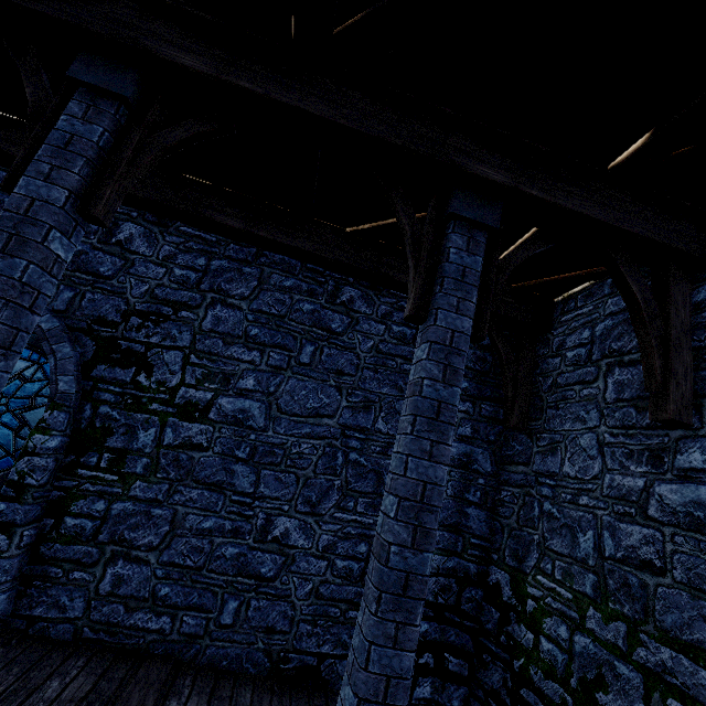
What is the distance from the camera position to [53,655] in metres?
3.90

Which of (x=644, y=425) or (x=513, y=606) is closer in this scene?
(x=644, y=425)

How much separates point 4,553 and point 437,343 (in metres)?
5.39

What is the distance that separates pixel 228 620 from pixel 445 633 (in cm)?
295

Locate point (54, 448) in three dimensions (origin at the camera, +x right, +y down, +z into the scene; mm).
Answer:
(-3758, 1202, 4445)

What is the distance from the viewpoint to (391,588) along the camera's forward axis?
7.90ft

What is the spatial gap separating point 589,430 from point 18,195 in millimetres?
5904

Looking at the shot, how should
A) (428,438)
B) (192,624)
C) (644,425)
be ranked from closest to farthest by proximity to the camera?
(428,438), (644,425), (192,624)

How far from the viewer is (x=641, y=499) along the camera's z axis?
343 centimetres

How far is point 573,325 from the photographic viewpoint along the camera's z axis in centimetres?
504

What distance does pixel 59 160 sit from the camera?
2.66 m

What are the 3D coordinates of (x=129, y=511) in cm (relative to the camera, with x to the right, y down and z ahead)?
(-291, 206, 460)

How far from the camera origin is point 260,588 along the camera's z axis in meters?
4.67

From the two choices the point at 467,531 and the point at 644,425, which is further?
the point at 467,531

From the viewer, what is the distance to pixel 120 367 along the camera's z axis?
196 inches

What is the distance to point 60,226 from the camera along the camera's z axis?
103 inches

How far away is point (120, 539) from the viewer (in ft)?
14.8

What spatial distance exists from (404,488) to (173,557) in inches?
147

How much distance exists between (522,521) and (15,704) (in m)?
5.76

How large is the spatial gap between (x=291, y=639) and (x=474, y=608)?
254 cm

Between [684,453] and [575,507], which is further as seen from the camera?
[575,507]

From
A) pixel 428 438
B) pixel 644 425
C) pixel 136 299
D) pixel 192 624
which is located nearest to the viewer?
pixel 428 438

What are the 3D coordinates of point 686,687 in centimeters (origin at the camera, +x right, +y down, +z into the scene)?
(255, 256, 270)
